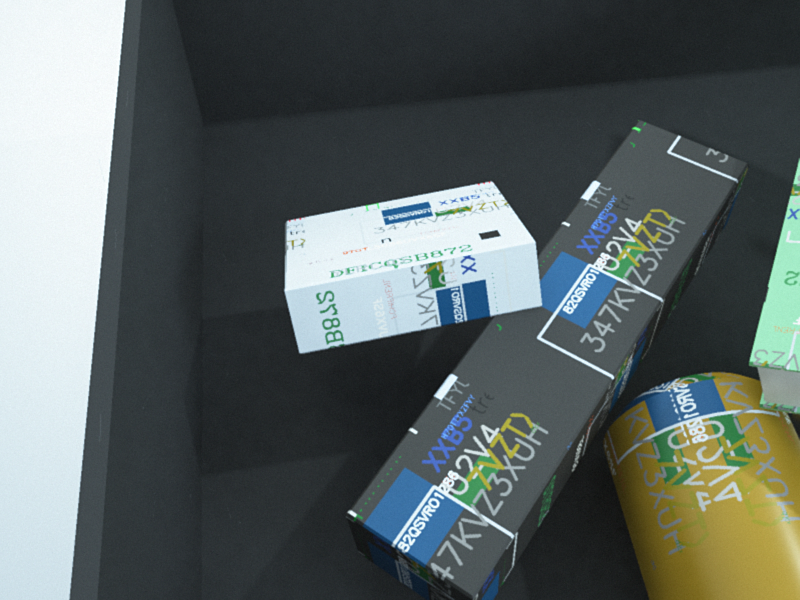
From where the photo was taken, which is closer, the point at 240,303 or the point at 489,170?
the point at 240,303

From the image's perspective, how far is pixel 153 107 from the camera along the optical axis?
32.6cm

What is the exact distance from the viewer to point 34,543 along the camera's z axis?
32.7 centimetres

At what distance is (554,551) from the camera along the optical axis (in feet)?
1.046

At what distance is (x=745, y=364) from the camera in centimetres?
36.5

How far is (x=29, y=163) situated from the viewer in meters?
0.448

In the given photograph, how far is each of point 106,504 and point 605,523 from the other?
0.619 ft

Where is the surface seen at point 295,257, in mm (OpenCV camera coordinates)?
(-37, -15, 313)

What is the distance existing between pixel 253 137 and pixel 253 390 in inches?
5.97

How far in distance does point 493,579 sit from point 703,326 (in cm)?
16.7

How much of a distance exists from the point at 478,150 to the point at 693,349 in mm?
147

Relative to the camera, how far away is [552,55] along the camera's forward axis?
0.455 meters

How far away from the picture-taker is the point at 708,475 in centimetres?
27.1

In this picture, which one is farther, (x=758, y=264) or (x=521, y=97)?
(x=521, y=97)

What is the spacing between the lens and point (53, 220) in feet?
1.392

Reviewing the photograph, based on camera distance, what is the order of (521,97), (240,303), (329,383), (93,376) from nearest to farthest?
1. (93,376)
2. (329,383)
3. (240,303)
4. (521,97)

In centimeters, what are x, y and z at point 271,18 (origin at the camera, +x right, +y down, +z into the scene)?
(-6.1, -13.3, 41.6)
